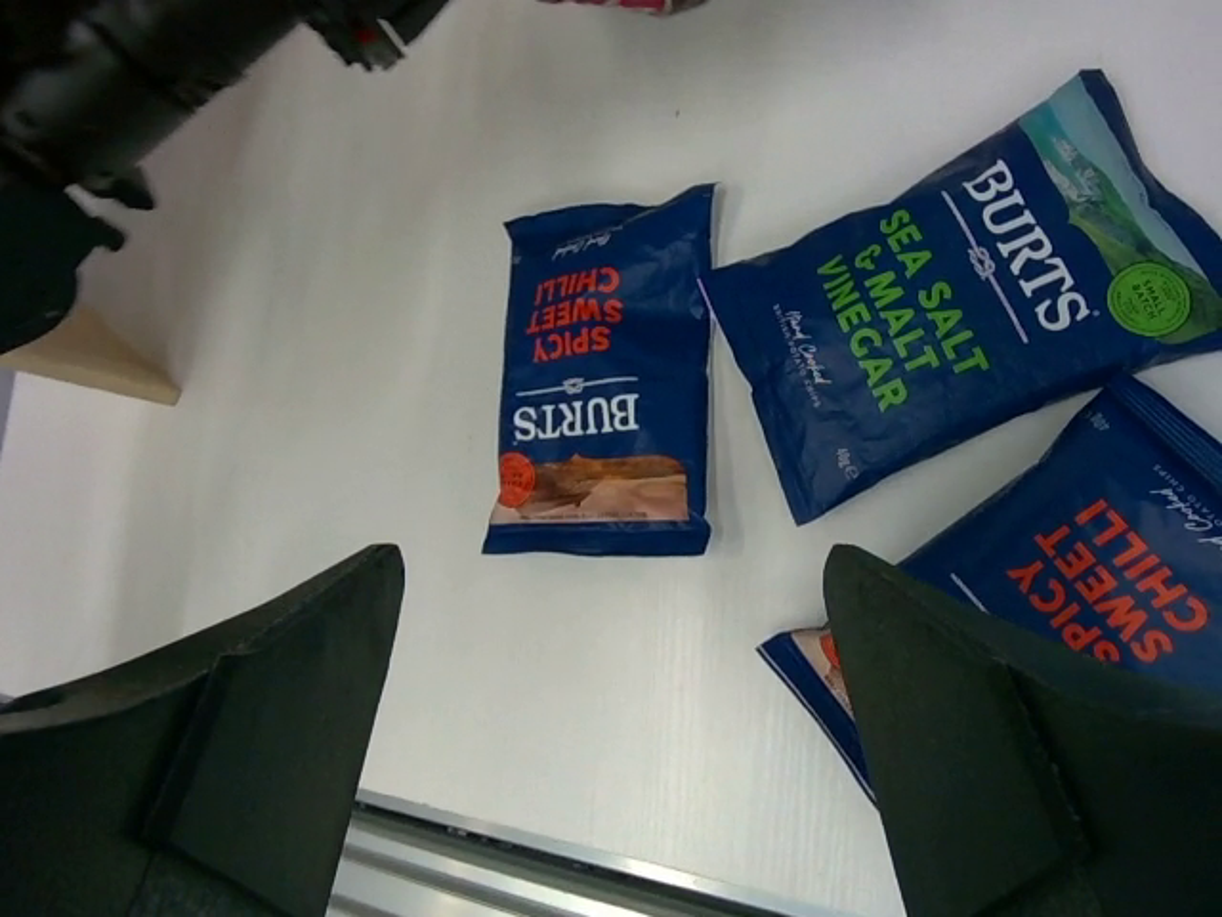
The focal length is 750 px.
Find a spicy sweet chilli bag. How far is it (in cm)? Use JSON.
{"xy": [602, 383], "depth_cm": 38.4}
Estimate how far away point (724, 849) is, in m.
0.352
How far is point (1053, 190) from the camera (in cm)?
31.1
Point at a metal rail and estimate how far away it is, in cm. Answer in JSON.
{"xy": [556, 870], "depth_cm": 38.7}
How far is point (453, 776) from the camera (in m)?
0.422
